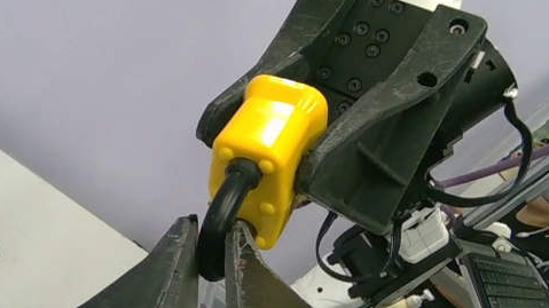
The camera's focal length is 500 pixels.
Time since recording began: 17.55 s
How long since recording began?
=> 17.55 s
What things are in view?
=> A yellow object with a curved black part, black robot gripper parts, cables, a keyboard and a pale wall are in view.
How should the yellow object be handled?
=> Grip it firmly by its curved black part, and let the other gripper release it before pulling it away.
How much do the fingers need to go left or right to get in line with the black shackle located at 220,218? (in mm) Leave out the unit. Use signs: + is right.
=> +2
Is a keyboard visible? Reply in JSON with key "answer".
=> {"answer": "yes"}
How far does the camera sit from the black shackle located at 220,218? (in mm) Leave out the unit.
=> 136
